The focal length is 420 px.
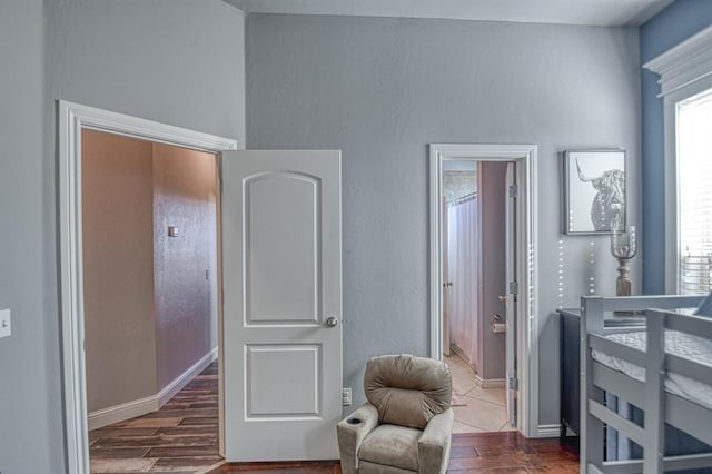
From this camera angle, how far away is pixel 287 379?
2.82m

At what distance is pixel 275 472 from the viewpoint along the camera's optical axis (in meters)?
2.71

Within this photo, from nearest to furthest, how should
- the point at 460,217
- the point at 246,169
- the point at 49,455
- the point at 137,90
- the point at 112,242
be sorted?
the point at 49,455 → the point at 137,90 → the point at 246,169 → the point at 112,242 → the point at 460,217

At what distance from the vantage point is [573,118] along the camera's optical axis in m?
3.21

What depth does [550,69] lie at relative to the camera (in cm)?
319

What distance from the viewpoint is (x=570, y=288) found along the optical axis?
126 inches

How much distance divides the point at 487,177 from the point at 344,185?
1.77 metres

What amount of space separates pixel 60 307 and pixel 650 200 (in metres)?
3.88

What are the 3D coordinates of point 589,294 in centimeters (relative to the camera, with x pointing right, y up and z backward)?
(177, -44, -320)

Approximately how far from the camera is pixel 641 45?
3217 millimetres

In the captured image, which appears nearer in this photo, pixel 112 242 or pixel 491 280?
pixel 112 242

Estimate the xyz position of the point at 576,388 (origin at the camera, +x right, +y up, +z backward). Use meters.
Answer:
(1.55, -1.07, -2.95)

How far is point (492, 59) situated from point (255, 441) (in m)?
3.20

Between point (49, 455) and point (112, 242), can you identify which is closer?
point (49, 455)

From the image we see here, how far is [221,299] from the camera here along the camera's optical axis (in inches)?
111

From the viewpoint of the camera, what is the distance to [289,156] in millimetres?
2812

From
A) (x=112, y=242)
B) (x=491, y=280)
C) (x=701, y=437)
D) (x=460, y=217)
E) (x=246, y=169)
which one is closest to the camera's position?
(x=701, y=437)

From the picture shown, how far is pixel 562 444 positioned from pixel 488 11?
3.18 metres

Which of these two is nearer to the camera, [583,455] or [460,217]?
[583,455]

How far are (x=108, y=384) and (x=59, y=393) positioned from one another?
1.63 meters

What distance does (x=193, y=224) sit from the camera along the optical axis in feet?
15.4

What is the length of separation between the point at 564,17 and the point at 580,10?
11 cm

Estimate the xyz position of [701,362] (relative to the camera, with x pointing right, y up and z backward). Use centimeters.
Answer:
(133, -48, -162)
